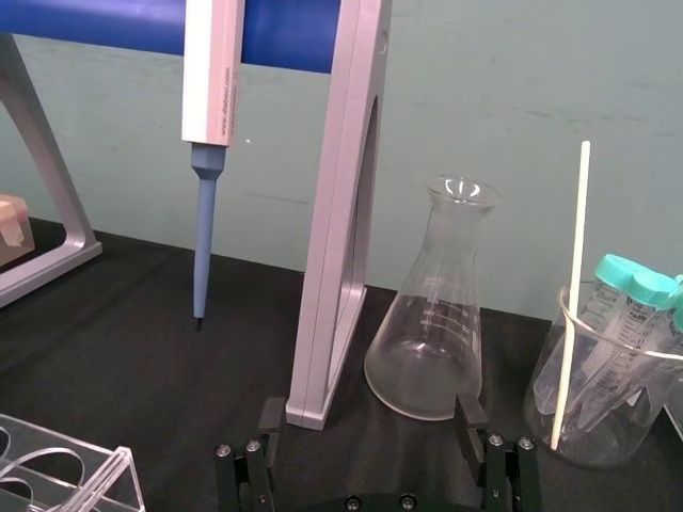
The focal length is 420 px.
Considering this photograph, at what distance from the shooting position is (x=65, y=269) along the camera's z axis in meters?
0.391

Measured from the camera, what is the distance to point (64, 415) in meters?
0.259

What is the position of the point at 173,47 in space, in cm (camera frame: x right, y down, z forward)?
(-9.7, -12.2, 23.6)

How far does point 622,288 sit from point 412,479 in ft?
0.532

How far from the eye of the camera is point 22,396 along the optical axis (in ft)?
0.884

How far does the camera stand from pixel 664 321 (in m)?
0.217

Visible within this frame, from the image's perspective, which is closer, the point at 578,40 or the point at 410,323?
the point at 410,323

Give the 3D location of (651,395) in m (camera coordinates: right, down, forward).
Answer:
(0.171, 0.074, 0.233)

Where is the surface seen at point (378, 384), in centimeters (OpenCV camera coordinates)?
(2.2, 8.3, 28.6)

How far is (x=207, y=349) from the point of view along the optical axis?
32.5 centimetres

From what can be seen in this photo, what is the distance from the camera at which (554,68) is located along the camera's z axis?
51.9cm

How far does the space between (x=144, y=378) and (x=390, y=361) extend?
6.75 inches

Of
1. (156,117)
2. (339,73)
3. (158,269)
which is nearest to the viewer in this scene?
(339,73)

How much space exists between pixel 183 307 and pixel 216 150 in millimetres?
192

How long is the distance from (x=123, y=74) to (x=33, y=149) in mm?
392

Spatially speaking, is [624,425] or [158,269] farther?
[158,269]

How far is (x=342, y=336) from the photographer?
1.068 ft

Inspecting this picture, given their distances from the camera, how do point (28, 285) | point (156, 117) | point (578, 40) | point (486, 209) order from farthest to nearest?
point (156, 117)
point (578, 40)
point (28, 285)
point (486, 209)

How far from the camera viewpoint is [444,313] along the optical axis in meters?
0.249

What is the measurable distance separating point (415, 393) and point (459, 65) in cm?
45.1

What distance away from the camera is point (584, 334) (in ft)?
0.788

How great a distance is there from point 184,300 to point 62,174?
15.5 centimetres

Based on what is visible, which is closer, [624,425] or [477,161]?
[624,425]
